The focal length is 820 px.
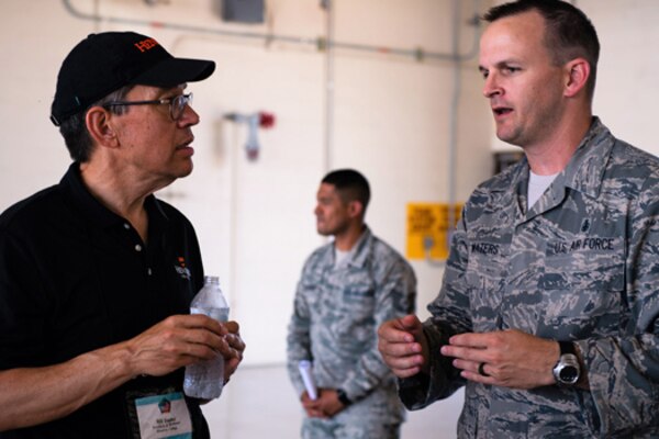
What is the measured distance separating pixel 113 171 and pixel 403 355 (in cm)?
84

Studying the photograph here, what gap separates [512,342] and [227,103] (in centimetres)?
596

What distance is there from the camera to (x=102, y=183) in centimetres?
196

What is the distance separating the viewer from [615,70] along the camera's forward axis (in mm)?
5762

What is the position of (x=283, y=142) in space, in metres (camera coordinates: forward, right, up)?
(7.80, -0.43, 0.73)

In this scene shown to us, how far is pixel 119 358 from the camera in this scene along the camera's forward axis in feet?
5.56

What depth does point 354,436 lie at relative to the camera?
368 centimetres

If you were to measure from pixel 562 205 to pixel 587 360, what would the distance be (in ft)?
1.30

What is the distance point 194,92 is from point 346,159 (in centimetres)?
166

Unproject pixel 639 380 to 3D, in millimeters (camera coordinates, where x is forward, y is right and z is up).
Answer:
(1786, 673, -349)

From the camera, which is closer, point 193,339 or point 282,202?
point 193,339

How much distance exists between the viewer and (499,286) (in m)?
2.07

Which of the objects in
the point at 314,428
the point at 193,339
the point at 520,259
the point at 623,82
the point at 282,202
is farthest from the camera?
the point at 282,202

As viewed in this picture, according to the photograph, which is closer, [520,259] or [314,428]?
[520,259]

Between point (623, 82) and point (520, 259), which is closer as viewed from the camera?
point (520, 259)

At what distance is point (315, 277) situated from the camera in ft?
13.3

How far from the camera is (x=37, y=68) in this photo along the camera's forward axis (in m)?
6.58

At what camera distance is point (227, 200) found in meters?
7.51

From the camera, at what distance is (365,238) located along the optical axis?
4.03 metres

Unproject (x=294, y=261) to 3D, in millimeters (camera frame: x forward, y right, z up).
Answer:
(7902, -332, -406)

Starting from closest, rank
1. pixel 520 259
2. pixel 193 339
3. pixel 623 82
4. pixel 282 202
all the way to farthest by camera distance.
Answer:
pixel 193 339 < pixel 520 259 < pixel 623 82 < pixel 282 202

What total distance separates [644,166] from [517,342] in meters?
0.51

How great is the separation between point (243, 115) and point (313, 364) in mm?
3935
